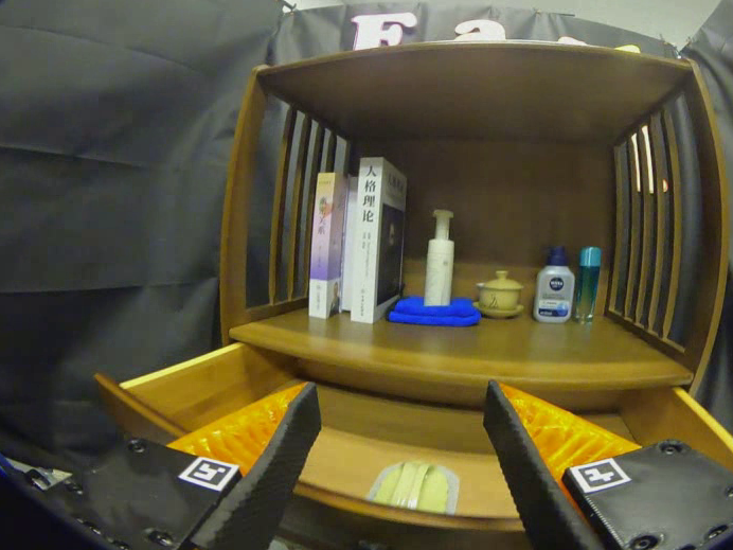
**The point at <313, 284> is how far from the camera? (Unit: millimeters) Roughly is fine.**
509

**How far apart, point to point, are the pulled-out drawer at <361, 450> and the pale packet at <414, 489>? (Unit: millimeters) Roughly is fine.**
86

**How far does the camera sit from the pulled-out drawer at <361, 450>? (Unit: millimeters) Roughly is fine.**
320

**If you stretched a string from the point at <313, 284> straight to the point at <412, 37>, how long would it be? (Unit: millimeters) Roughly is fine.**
1477

